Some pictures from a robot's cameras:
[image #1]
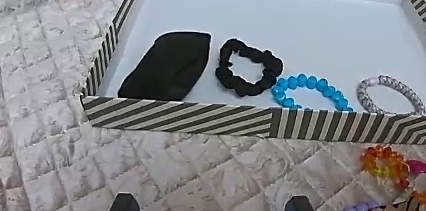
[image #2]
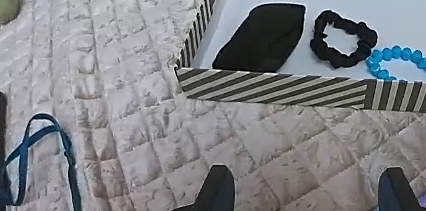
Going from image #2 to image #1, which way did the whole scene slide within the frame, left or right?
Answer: Left
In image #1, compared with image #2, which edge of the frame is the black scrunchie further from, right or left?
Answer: Right
